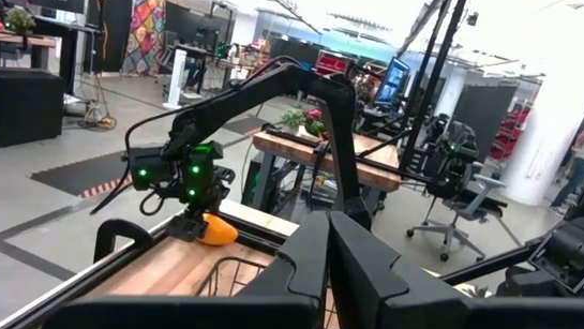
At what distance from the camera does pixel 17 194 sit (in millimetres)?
2243

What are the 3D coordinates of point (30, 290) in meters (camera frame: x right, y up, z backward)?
(-1.153, -0.559, -1.541)

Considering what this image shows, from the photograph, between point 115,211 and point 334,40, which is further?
point 334,40

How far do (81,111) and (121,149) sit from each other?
3.157 ft

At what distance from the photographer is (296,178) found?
2693mm

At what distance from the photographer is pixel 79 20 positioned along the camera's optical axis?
12.465 feet

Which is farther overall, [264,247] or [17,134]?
[17,134]

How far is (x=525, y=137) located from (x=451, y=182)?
300.5 cm

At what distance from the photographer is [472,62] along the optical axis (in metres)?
4.763

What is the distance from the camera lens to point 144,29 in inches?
217.22

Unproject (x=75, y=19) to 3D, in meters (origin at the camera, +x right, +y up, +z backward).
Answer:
(-2.325, 1.555, -3.773)

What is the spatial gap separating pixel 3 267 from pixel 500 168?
536.3 cm

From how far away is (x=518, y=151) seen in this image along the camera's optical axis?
4.586 meters

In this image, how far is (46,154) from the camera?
288.2 cm

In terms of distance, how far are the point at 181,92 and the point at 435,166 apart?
14.254 feet

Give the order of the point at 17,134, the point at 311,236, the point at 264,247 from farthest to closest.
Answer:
the point at 17,134
the point at 264,247
the point at 311,236

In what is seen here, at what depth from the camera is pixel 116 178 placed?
2.804 metres

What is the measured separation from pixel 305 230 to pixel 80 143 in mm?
3790

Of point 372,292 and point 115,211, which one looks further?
point 115,211

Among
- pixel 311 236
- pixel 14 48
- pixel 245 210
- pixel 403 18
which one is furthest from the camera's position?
pixel 403 18

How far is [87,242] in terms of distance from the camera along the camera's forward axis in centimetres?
196.0

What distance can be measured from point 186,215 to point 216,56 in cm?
521.1

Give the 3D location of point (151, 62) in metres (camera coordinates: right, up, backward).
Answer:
(-2.293, 1.665, -5.735)
